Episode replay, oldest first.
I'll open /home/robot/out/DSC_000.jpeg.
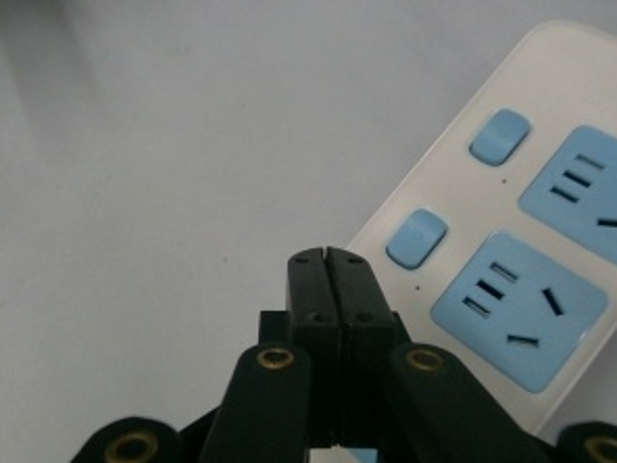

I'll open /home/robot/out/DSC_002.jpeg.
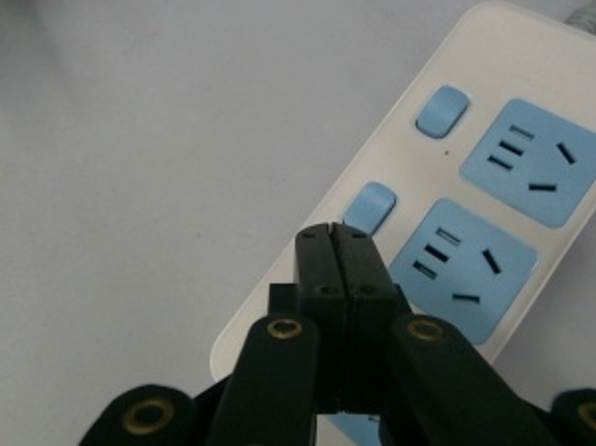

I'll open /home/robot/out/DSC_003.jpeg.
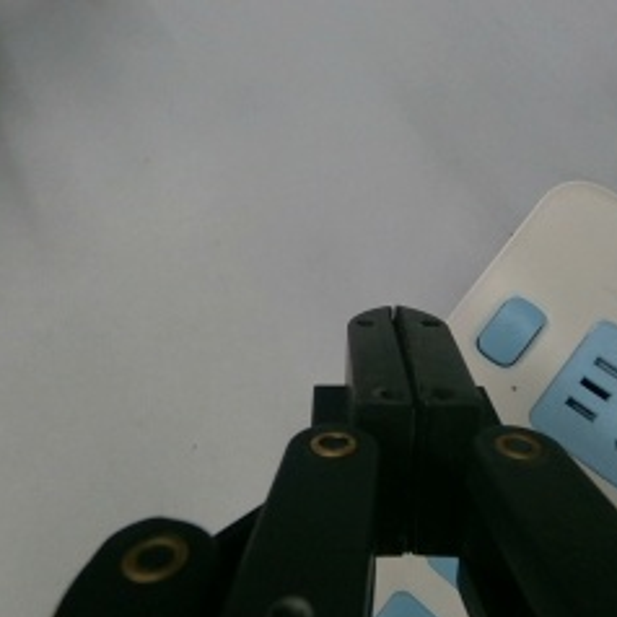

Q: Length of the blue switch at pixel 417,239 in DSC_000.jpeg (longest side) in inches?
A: I'd guess 0.7 in.
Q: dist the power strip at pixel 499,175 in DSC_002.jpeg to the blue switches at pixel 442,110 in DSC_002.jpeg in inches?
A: Around 1.1 in.
